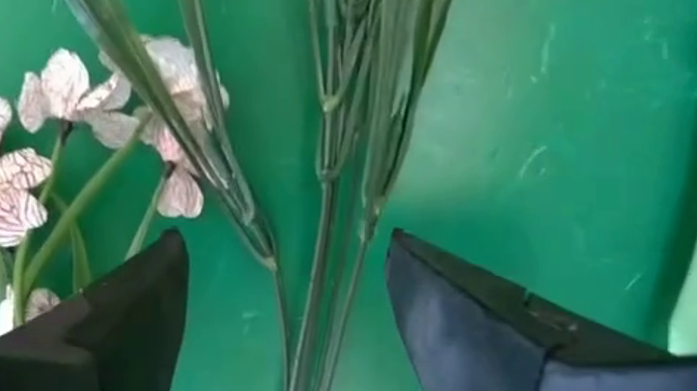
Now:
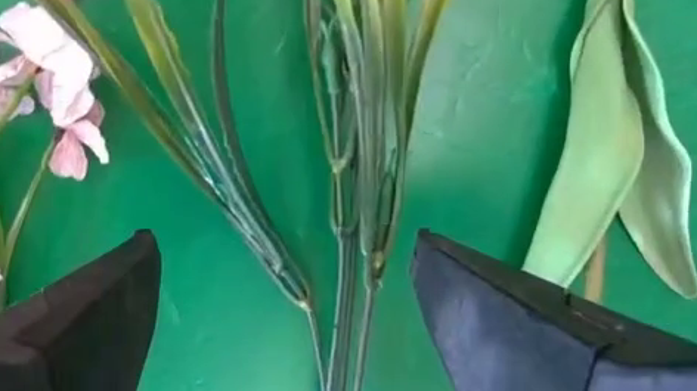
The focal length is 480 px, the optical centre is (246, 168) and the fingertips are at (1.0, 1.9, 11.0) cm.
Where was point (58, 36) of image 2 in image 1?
[170, 63]
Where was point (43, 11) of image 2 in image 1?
[168, 42]
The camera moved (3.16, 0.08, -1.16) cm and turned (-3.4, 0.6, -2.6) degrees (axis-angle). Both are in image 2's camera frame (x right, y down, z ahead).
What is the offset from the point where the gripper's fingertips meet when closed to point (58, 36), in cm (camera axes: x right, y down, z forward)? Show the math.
Same point in image 1: (170, 63)
Lens distortion: small
Corrected for the turn = (170, 63) rotated by (3.4, -0.6, 2.6) degrees = (169, 29)
Disparity in x = 169 - 58 = 111 px
Pixels from centre = 169 - 246 = -77 px
Depth = (focal length × move right - pixels from centre × move ahead) / disparity = (480 × 3.16 - (-77) × (-1.16)) / 111 = (1516.8 - 89.32) / 111 = 1427.48 / 111 = 12.9 cm
Right of the camera = (x - centre x) × depth / focal length = (58 - 246) × 12.9 / 480 = -5.1 cm
Down from the camera = (y - centre y) × depth / focal length = (36 - 168) × 12.9 / 480 = -3.5 cm
Offset = (right, down, depth) - fingertips = (-5.1, -3.5, 12.9) - (1.0, 1.9, 11.0) = (-6.1, -5.4, 1.9) cm
Between the fingers? no
